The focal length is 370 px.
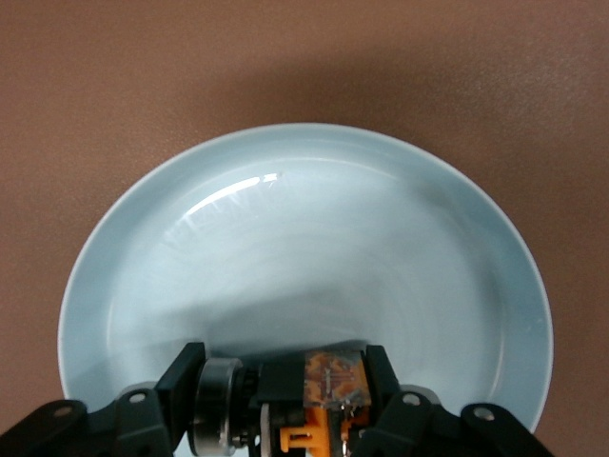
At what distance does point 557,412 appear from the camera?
165 millimetres

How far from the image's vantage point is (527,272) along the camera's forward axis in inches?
5.28

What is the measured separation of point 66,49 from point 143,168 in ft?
0.160

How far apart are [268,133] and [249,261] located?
50 millimetres

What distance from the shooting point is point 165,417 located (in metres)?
0.115

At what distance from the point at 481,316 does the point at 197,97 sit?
13.9 cm

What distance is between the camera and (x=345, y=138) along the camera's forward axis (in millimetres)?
125

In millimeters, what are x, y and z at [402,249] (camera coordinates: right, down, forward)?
(37, 7, 142)

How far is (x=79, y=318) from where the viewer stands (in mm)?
138

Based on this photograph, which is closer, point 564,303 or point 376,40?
point 376,40

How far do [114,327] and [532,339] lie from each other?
0.163 metres

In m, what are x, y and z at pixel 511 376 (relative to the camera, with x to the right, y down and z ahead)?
(0.082, 0.058, 0.148)

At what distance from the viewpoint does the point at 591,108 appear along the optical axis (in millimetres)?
136

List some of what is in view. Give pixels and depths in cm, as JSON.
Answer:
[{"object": "orange switch", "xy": [333, 379], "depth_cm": 13.1}, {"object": "blue plate", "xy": [304, 219], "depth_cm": 13.9}]

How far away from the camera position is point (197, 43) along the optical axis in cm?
13.1

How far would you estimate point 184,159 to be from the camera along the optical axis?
0.409ft
